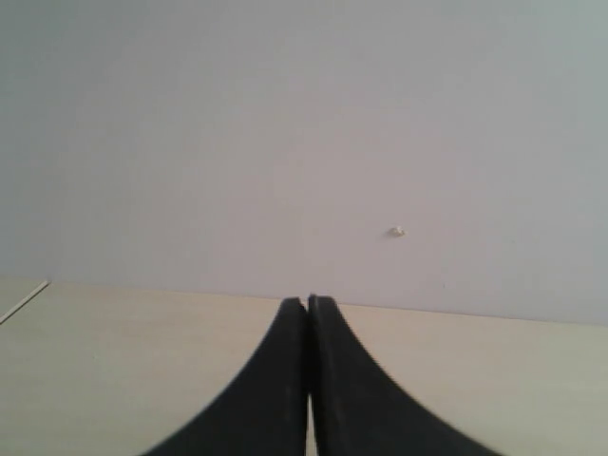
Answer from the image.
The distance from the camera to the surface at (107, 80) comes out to 0.62 m.
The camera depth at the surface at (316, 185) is 0.66 m.
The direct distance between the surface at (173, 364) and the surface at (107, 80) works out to 0.37 m.
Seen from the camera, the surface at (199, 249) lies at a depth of 0.71 m.
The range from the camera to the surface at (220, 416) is 0.07 m.
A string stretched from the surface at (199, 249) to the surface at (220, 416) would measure 0.66 m.
